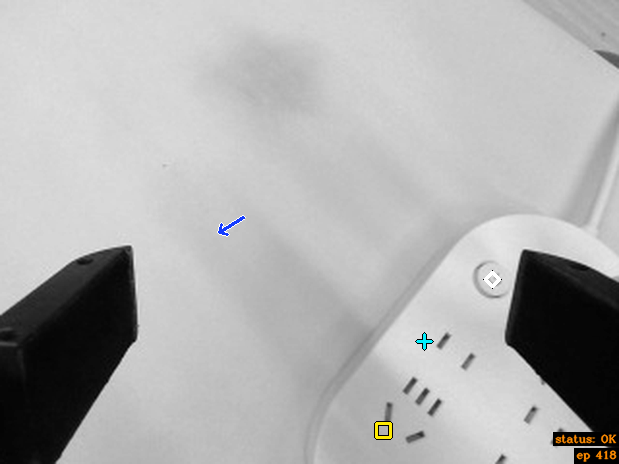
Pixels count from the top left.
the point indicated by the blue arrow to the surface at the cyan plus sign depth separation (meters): 0.04
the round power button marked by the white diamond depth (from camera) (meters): 0.19
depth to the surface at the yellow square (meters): 0.17
